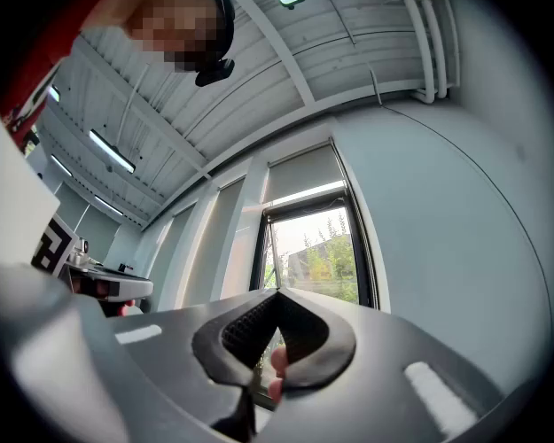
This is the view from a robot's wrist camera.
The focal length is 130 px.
**does the spot at pixel 156,167 sit further than 5 m away from the lens
Reply YES or NO.**
NO

**what's the real distance the spot at pixel 315,193 to the spot at pixel 156,167**
about 3.0 m

**Is the spot at pixel 315,193 or the spot at pixel 188,199 the nearer one?**
the spot at pixel 315,193

